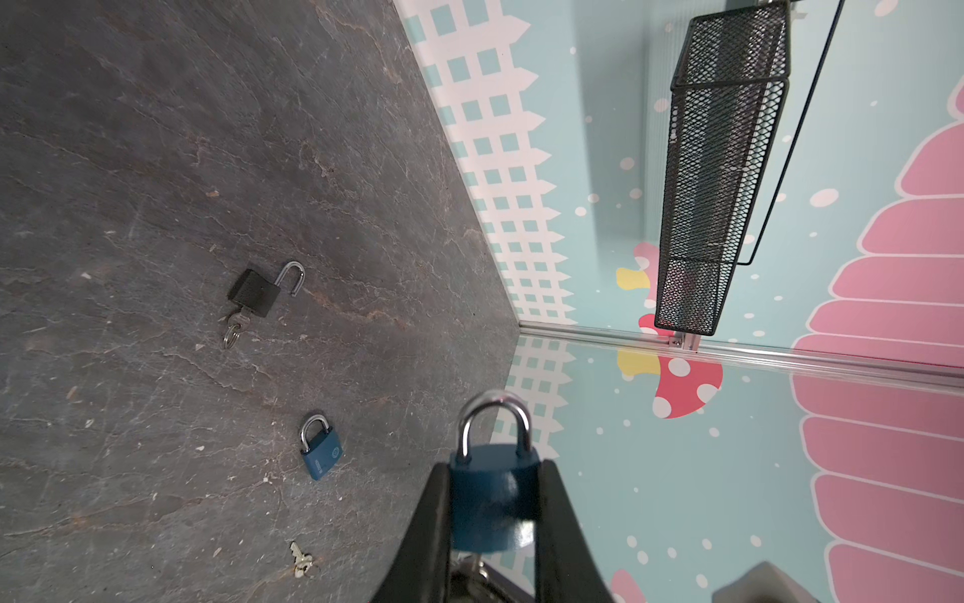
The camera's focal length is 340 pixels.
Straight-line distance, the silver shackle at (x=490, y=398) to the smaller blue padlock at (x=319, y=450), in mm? approx 345 millimetres
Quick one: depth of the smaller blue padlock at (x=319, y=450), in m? The camera is 0.354 metres from the smaller blue padlock at (x=319, y=450).
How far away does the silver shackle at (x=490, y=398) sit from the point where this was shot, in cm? The depth is 8.9 centimetres.
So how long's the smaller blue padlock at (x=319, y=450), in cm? 5.7 centimetres or so.
